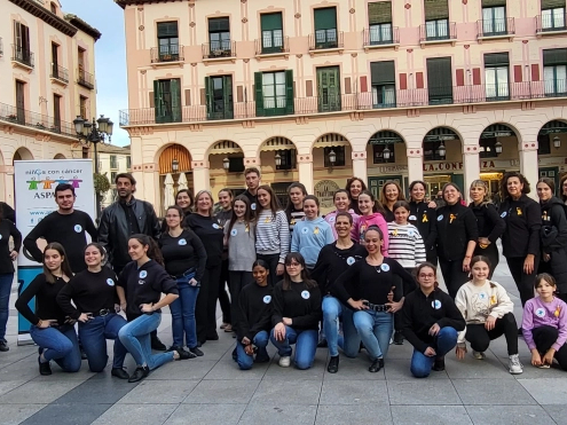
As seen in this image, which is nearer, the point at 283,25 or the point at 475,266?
the point at 475,266

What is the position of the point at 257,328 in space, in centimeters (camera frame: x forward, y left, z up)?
(589, 27, -119)

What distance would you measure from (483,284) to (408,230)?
3.51ft

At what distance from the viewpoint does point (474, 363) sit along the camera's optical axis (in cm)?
586

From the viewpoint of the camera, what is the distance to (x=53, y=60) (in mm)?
33091

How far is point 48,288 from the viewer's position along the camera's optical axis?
19.9 ft

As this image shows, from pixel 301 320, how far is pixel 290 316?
0.15m

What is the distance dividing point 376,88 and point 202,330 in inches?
904

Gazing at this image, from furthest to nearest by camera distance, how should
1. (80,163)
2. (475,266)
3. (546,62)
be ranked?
(546,62)
(80,163)
(475,266)

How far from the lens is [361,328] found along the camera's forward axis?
5.69 meters

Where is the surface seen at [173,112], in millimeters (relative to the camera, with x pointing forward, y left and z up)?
(29124, 5552, 5035)

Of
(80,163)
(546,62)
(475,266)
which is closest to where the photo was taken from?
(475,266)

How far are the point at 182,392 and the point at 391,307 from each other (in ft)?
7.26

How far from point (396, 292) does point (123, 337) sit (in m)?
2.80

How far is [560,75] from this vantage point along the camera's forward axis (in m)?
27.1

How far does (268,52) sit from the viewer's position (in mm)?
28469

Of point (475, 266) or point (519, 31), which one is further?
point (519, 31)

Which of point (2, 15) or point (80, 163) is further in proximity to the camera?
point (2, 15)

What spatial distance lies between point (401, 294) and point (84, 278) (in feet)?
10.9

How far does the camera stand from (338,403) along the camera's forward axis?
15.7 feet

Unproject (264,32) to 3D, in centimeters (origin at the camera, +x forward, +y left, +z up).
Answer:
(2872, 97, 898)

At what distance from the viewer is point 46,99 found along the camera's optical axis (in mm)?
31634

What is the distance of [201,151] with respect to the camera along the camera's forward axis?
95.3 ft
